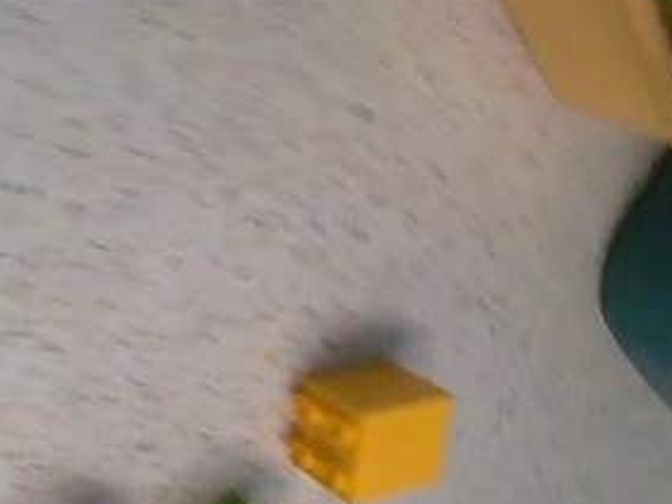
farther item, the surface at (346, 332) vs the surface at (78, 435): surface at (346, 332)
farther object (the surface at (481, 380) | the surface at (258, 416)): surface at (481, 380)
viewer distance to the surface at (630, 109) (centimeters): 29.6
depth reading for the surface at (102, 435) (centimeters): 25.8
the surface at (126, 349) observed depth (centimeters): 25.5
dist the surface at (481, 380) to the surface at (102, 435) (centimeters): 15.8
